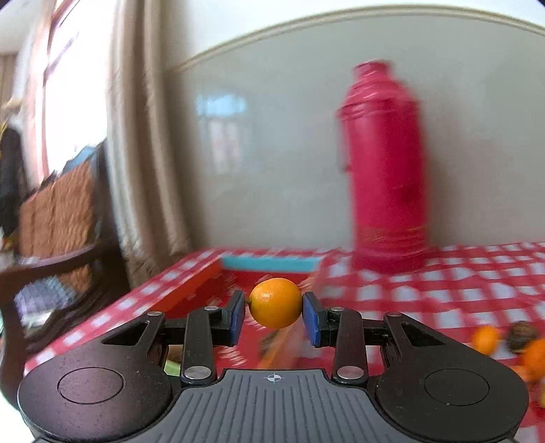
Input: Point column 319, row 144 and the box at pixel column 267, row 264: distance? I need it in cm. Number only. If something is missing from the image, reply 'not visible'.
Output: 29.6
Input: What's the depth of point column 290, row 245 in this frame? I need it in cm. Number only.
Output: 61.9
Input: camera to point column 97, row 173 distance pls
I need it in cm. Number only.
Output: 67.6
